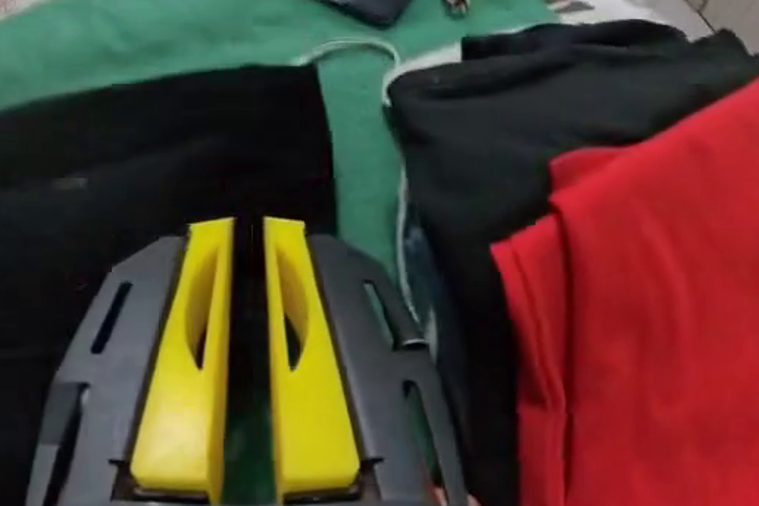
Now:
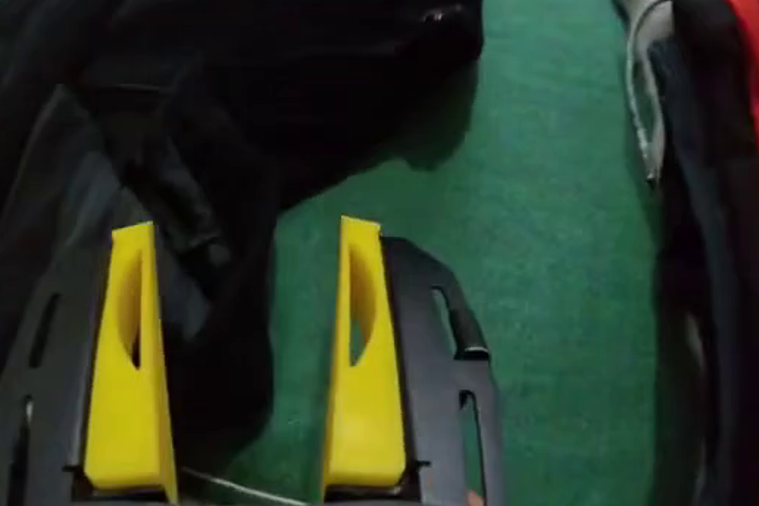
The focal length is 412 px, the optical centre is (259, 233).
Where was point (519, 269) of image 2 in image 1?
out of view
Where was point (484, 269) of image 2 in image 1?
out of view
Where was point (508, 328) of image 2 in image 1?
out of view
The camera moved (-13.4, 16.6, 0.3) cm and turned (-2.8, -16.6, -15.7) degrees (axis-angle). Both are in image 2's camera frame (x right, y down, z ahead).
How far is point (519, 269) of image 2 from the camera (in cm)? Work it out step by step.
Match in image 1: out of view, so can't triangulate
Estimated depth ≈ 23.6 cm
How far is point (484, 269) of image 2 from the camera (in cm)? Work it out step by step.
Match in image 1: out of view, so can't triangulate
Estimated depth ≈ 24.3 cm
